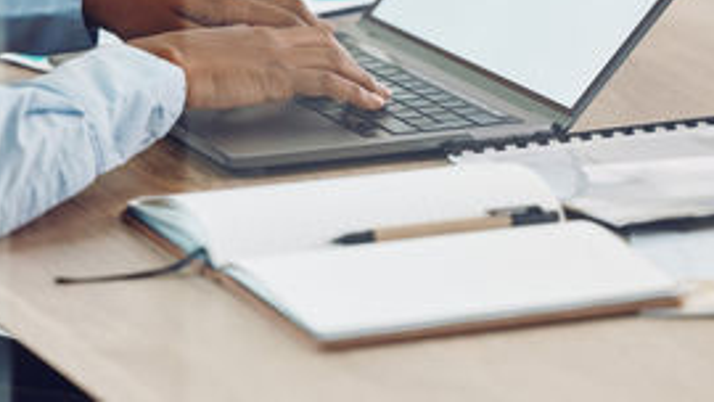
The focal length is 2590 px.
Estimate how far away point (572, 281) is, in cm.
124.4
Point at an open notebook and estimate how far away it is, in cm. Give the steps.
Location: (408, 271)
Endpoints: (128, 218), (673, 281)
Apparent size = sqrt((673 - 128)^2 + (281 - 218)^2) = 549 px
Real size ≈ 26.8 cm
Distance = focal length * real size / apparent size = 2590 * 26.8 / 549 = 126.4 cm
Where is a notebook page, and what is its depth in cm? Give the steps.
Location: (453, 281)
Endpoints: (247, 286), (659, 271)
Apparent size = sqrt((659 - 247)^2 + (286 - 271)^2) = 412 px
Real size ≈ 19.9 cm
Distance = focal length * real size / apparent size = 2590 * 19.9 / 412 = 125.1 cm
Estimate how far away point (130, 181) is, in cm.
143.4
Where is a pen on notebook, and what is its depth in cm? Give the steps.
Location: (453, 226)
Endpoints: (331, 241), (556, 212)
Apparent size = sqrt((556 - 331)^2 + (241 - 212)^2) = 227 px
Real size ≈ 11.5 cm
Distance = focal length * real size / apparent size = 2590 * 11.5 / 227 = 131.2 cm
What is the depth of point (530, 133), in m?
1.50
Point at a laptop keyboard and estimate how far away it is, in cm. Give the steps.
Location: (405, 104)
Endpoints: (300, 99), (516, 122)
Apparent size = sqrt((516 - 300)^2 + (122 - 99)^2) = 217 px
Real size ≈ 12.8 cm
Distance = focal length * real size / apparent size = 2590 * 12.8 / 217 = 152.8 cm
